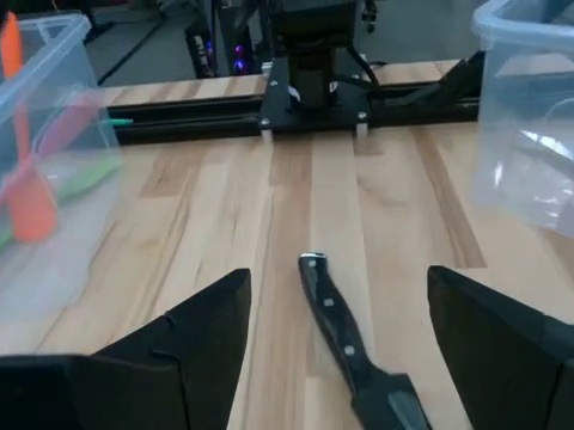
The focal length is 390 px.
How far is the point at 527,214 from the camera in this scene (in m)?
0.30

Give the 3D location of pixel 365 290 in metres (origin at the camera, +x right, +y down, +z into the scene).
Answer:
(0.056, 0.054, 0.273)

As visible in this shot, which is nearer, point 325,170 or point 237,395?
point 237,395

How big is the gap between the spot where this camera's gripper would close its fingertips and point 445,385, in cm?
15.1

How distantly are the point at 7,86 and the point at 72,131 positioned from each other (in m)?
0.10

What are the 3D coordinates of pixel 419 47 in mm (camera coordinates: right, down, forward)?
(900, -1142, 2579)

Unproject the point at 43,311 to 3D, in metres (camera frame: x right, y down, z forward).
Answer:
(-0.183, 0.073, 0.299)

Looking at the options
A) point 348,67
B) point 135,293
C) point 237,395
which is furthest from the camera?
point 348,67

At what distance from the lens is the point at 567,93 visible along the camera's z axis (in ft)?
0.74

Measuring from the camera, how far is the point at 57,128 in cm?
31.5

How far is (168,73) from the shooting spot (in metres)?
2.84

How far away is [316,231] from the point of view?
32.5cm

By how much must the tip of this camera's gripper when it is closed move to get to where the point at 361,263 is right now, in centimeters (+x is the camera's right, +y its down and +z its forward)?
(4.1, 1.7, 18.3)

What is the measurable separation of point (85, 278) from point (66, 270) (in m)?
0.02

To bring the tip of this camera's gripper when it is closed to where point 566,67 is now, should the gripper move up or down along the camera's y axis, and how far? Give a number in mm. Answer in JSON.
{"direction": "up", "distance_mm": 107}

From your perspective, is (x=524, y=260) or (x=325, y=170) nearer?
(x=524, y=260)

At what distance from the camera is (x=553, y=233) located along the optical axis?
28.7 centimetres

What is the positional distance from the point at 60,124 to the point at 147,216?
104 mm

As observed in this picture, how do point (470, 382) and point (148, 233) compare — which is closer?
point (470, 382)

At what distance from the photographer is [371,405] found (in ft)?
0.65

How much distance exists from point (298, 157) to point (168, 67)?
286.1 centimetres

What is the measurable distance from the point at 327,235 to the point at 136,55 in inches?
135.16

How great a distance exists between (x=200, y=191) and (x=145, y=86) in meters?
0.32

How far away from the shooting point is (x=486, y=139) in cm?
28.4

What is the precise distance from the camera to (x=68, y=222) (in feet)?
1.25

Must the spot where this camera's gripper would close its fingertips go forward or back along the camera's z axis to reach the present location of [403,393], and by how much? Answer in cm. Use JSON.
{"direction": "forward", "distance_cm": 9.0}

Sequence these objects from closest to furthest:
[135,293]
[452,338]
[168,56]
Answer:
[452,338] → [135,293] → [168,56]
